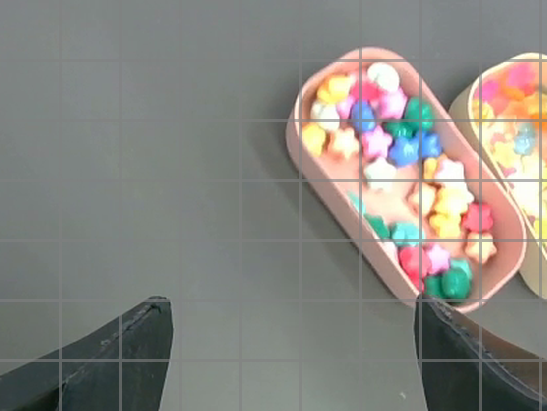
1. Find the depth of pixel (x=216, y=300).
Maybe 13.7 in.
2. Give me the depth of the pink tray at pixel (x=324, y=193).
Close to 14.2 in.
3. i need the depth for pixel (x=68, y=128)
The depth is 14.0 in.
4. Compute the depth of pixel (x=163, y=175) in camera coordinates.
About 14.2 in.
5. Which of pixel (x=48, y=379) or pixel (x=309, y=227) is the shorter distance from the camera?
Pixel (x=48, y=379) is nearer.
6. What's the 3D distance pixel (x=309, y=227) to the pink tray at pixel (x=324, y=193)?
Around 1.1 in, point to point.
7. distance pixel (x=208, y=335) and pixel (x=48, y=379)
That's roughly 10.4 in.
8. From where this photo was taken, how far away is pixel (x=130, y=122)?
Somewhere near 14.4 in.
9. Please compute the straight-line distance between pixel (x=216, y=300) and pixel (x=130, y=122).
Around 5.4 in, point to point.
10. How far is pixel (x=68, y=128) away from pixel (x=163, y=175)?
Straight line: 2.8 in.
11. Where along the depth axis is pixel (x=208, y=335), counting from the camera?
Around 13.5 in.
